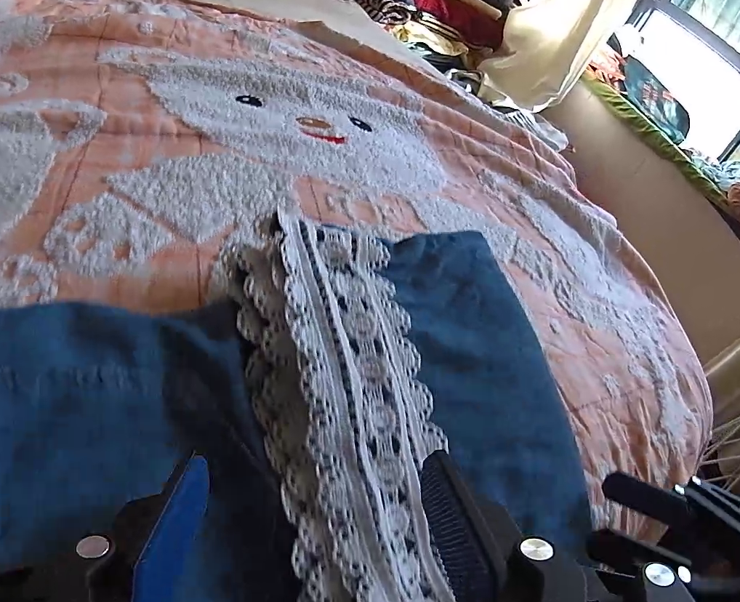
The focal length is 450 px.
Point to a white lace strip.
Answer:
[363,410]

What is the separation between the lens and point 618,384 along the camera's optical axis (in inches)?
13.02

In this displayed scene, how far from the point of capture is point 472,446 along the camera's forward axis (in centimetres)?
18.9

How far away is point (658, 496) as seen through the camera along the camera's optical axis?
7.47 inches

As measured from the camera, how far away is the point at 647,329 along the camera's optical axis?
45.5 cm

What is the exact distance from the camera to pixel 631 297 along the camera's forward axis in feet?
1.621

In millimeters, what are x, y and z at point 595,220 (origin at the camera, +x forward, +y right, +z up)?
(519, 291, 108)

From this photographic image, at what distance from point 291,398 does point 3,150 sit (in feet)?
0.771

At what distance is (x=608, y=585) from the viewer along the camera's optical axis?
0.210ft

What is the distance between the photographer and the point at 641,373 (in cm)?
35.8

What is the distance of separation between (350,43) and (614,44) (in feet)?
6.158

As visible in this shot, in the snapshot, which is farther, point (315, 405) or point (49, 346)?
point (315, 405)

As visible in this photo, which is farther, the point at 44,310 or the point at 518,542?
the point at 44,310

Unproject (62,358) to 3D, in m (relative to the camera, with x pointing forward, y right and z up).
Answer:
(0.118, -0.098, -0.016)

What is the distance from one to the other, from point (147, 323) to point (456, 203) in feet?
1.033

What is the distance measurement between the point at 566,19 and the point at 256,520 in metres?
2.078

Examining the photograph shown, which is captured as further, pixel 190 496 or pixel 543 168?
pixel 543 168

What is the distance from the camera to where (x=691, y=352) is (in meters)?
0.502
